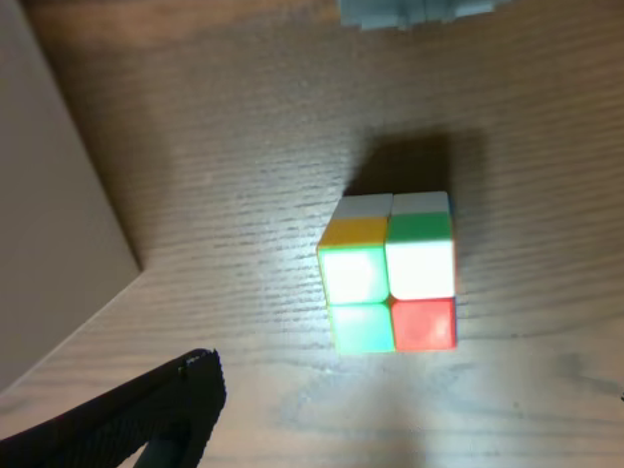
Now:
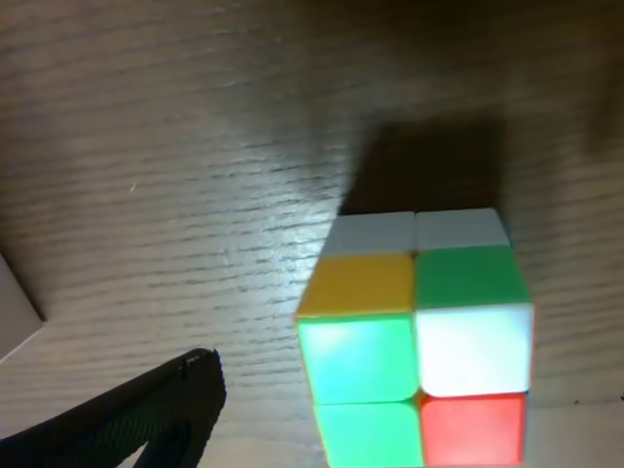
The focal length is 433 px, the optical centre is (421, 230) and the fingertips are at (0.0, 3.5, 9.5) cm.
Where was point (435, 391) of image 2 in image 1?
[399, 296]
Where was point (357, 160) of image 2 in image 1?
[355, 159]
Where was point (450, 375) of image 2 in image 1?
[407, 284]
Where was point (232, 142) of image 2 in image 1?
[275, 149]
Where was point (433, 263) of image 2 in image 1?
[399, 221]
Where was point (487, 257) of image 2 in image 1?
[433, 217]
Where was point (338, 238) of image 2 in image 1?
[342, 209]
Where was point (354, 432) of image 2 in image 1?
[352, 325]
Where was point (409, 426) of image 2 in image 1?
[385, 320]
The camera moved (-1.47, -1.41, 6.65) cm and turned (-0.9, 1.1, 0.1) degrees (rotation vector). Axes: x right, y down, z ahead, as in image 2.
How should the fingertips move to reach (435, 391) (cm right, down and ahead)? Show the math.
In image 1: (399, 296)
Lens distortion: small
Corrected for the turn = (399, 296) rotated by (0.9, -1.1, -0.1) degrees = (391, 289)
Parallax in y = 289 - 391 = -102 px
Pixels from centre = 289 - 230 = 59 px
Depth = (focal length * move down - pixels from centre * move ahead) / parallax = (433 * (-1.41) - 59 * 6.65) / (-102) = (-610.53 - 392.35) / (-102) = -1002.88 / (-102) = 9.8 cm
Right of the camera = (x - centre x) * depth / focal length = (435 - 421) * 9.8 / 433 = 0.3 cm
Down from the camera = (y - centre y) * depth / focal length = (391 - 230) * 9.8 / 433 = 3.6 cm
From the fingertips = (right, down, depth) - fingertips = (0.3, 3.6, 9.8) - (0.0, 3.5, 9.5) = (0.3, 0.1, 0.3) cm
If I closed now, would that point be between the fingertips? yes
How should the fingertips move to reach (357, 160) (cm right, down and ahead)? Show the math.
In image 1: (355, 159)
Lens distortion: small
Corrected for the turn = (355, 159) rotated by (0.9, -1.1, -0.1) degrees = (346, 152)
Parallax in x = 346 - 357 = -11 px
Pixels from centre = 346 - 421 = -75 px
Depth = (focal length * move right - pixels from centre * move ahead) / parallax = (433 * (-1.47) - (-75) * 6.65) / (-11) = (-636.51 - (-498.75)) / (-11) = -137.76 / (-11) = 12.5 cm
Right of the camera = (x - centre x) * depth / focal length = (357 - 421) * 12.5 / 433 = -1.8 cm
Down from the camera = (y - centre y) * depth / focal length = (160 - 230) * 12.5 / 433 = -2.0 cm
From the fingertips = (right, down, depth) - fingertips = (-1.8, -2.0, 12.5) - (0.0, 3.5, 9.5) = (-1.8, -5.5, 3.0) cm
If I closed now, would that point be between the fingertips? no
